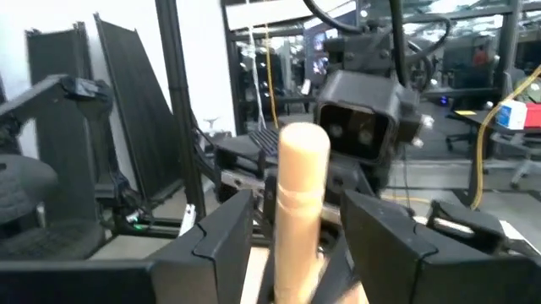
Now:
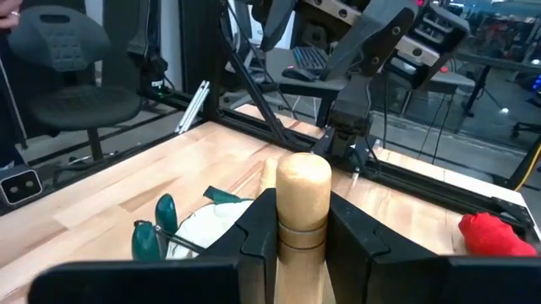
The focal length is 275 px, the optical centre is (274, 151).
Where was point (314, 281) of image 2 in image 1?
moved
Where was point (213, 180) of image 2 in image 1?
out of view
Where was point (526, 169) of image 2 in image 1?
[476, 175]
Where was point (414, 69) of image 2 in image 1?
moved
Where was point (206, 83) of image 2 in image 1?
[191, 207]
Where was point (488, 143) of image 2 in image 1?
[434, 160]
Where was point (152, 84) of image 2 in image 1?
[128, 219]
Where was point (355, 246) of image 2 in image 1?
on the gripper
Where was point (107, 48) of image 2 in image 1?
[53, 183]
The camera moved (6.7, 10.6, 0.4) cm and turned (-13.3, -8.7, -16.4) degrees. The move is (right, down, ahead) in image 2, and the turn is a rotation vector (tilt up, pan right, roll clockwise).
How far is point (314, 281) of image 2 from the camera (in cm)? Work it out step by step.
Same point in image 1: it moved, so can't triangulate
Estimated depth: about 9.1 cm
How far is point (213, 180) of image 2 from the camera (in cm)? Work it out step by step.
Same point in image 1: out of view, so can't triangulate
Estimated depth: about 53.4 cm
